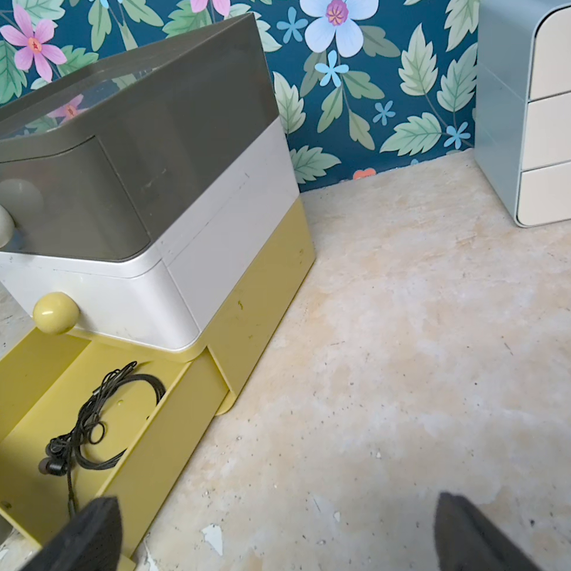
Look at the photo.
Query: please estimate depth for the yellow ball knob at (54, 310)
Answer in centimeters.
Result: 27.3
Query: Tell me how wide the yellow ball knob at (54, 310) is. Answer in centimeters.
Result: 2.9
